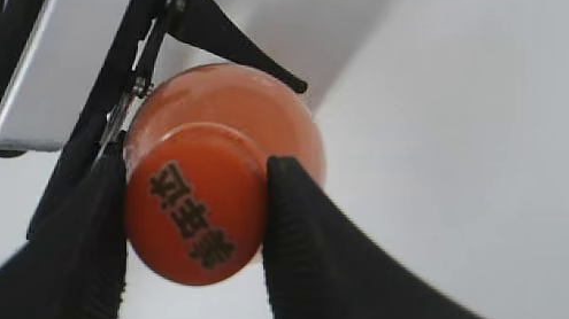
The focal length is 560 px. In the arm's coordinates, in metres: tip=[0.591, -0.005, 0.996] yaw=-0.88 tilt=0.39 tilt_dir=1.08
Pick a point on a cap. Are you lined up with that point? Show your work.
Cap: pixel (195, 218)
Going straight down, the gripper lands at: (198, 201)
Error right in the picture: about 0.001 m
Error up in the picture: about 0.002 m
Picture right, in the arm's axes = (cos(yaw), sin(yaw)) = (cos(-0.88), sin(-0.88)) = (0.637, -0.771)
Picture up, in the arm's axes = (-sin(yaw), cos(yaw)) = (0.771, 0.637)
Move = error right * picture right + error up * picture up = 0.001 * (0.637, -0.771) + 0.002 * (0.771, 0.637) = (0.002, 0.001) m
Goal = tip + move = (0.591, -0.005) + (0.002, 0.001) = (0.593, -0.004) m
Distance to move = sqrt(0.002^2 + 0.001^2) = 0.002 m
Lined up (within 0.02 m)? 0.002 < 0.02, so yes
